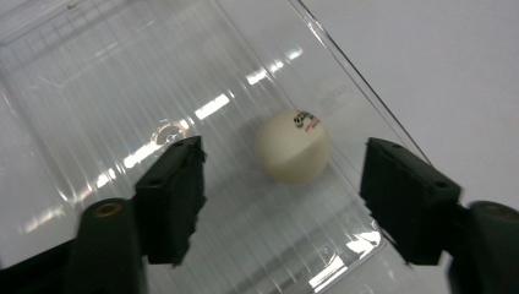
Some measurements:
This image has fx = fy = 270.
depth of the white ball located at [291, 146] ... 5.3 inches.
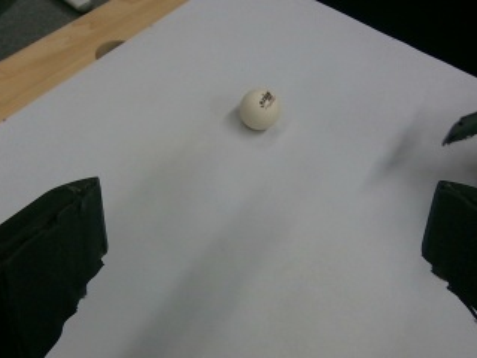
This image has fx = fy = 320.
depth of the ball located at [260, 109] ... 11.8 inches.
